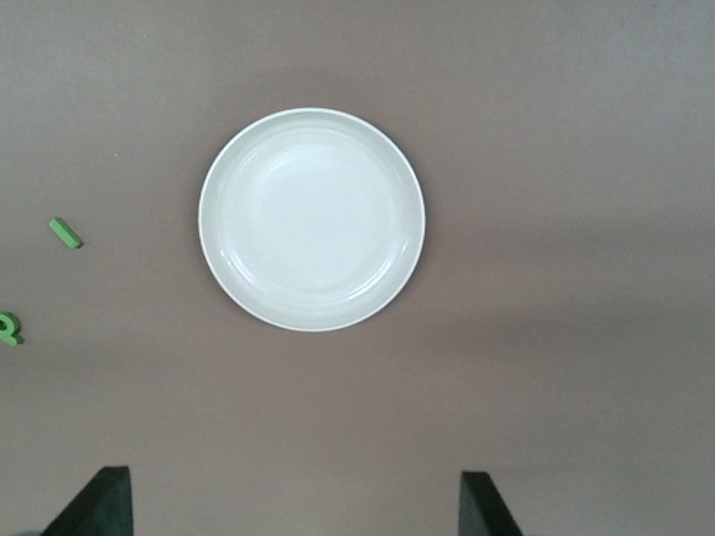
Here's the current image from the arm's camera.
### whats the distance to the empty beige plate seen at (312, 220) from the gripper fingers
Looks like 366 mm.

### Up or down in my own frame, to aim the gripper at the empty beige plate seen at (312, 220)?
Go up.

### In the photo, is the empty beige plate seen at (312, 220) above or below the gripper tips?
The empty beige plate seen at (312, 220) appears above the gripper tips in the photo.

